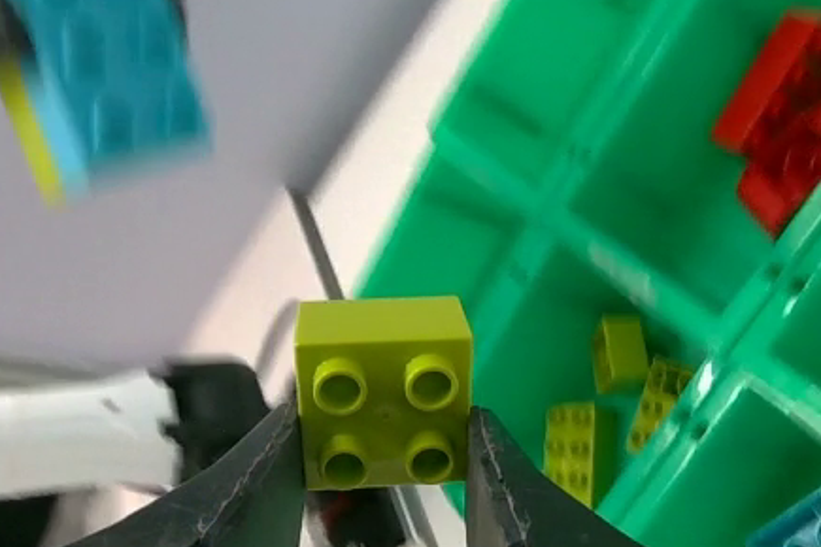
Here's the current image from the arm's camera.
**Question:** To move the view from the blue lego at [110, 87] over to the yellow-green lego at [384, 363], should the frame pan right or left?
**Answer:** right

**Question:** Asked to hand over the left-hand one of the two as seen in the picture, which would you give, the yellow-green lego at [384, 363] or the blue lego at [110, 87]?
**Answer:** the blue lego

